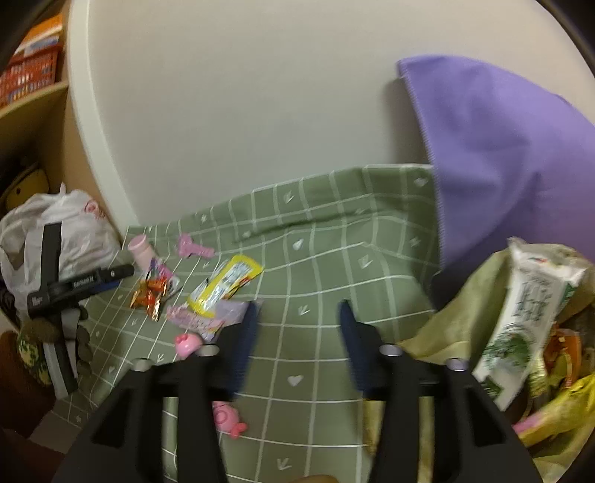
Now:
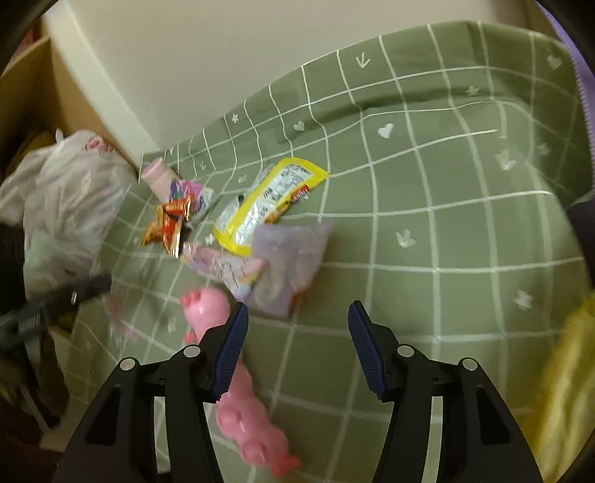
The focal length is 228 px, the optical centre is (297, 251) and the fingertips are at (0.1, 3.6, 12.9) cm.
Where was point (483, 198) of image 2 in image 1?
[349, 285]
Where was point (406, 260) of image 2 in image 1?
[303, 321]
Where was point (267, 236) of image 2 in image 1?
[224, 306]
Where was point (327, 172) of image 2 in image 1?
[262, 267]
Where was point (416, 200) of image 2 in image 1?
[311, 287]
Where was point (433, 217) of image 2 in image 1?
[320, 297]
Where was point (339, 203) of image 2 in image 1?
[267, 289]
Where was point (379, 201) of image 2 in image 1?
[291, 288]
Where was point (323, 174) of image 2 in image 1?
[260, 269]
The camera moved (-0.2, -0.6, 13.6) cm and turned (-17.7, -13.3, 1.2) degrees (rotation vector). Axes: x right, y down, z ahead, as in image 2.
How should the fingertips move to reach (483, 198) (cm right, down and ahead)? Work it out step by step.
In image 1: (349, 285)
Lens distortion: too large to triangulate
Depth ≈ 11.7 cm
Right of the camera ≈ 13.0 cm
Down from the camera ≈ -3.8 cm
From the fingertips = (right, down, depth) − fingertips = (13.0, -3.8, 11.7) − (0.1, 3.6, 12.9) = (12.9, -7.4, -1.2) cm
Between the fingers? no
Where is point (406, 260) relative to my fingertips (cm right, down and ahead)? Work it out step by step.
In image 1: (303, 321)
Lens distortion: too large to triangulate
Depth ≈ 14.7 cm
Right of the camera ≈ 7.6 cm
Down from the camera ≈ 0.6 cm
From the fingertips = (right, down, depth) − fingertips = (7.6, 0.6, 14.7) − (0.1, 3.6, 12.9) = (7.5, -3.0, 1.8) cm
Between the fingers? no
